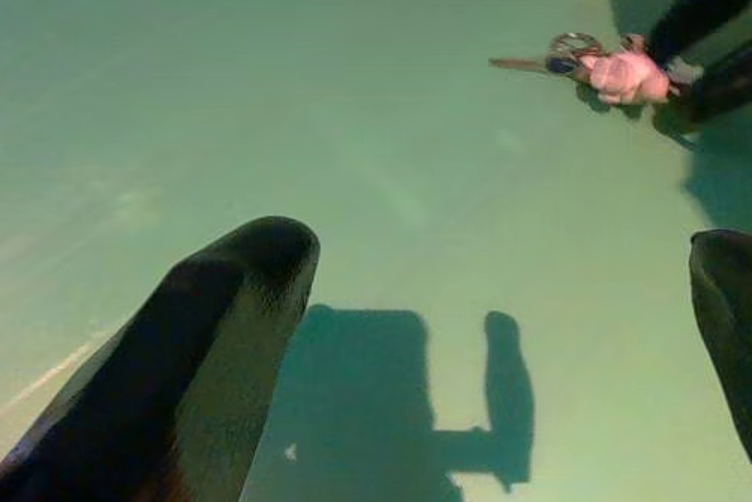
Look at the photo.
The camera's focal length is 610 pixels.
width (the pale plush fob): 2.5 cm
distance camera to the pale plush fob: 29.6 cm
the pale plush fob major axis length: 3.7 cm
